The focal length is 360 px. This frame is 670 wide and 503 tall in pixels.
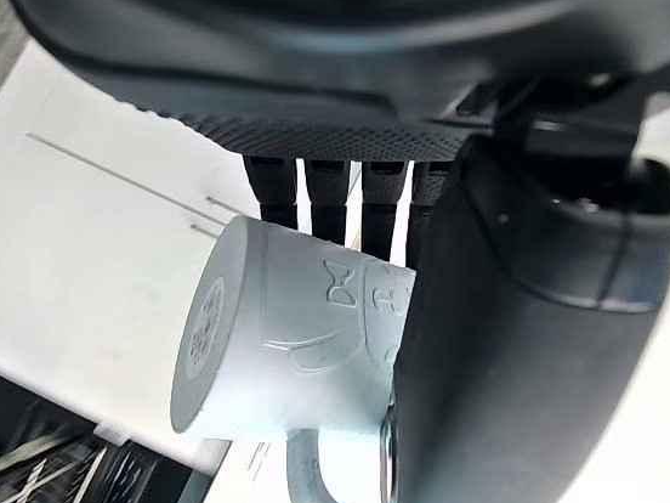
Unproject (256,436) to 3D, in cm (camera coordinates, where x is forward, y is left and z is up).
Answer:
(10.4, 2.2, -5.3)

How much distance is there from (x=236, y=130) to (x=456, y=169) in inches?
2.03

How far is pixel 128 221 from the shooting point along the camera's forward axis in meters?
0.755

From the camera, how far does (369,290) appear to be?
0.378 ft

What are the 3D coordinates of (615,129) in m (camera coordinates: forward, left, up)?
(0.044, -0.036, 0.015)

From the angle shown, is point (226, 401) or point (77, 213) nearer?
point (226, 401)

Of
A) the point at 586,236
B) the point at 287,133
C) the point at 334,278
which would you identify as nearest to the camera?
the point at 586,236

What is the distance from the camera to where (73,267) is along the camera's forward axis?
0.749 meters

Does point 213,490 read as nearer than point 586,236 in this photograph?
No

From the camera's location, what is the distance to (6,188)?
0.775 m

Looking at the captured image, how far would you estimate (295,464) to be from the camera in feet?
0.324

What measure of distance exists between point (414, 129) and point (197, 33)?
0.043 m

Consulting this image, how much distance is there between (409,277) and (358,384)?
0.135 ft

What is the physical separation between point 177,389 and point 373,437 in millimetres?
65

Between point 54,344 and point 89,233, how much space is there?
22.2cm

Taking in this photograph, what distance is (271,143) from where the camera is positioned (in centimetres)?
9.0

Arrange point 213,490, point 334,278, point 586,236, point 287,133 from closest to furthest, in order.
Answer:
point 586,236 → point 287,133 → point 334,278 → point 213,490

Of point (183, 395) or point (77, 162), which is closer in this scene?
point (183, 395)

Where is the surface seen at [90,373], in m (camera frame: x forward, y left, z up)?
(0.725, 0.466, -0.234)

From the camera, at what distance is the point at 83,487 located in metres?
0.710

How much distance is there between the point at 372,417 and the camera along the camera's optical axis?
0.333 ft

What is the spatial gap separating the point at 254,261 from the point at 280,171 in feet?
0.135

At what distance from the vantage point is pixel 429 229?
0.059 meters
